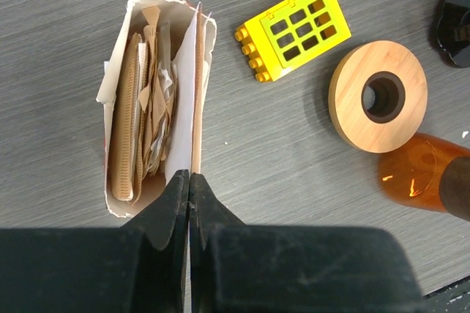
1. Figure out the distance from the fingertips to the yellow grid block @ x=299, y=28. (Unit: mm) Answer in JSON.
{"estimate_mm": 234}
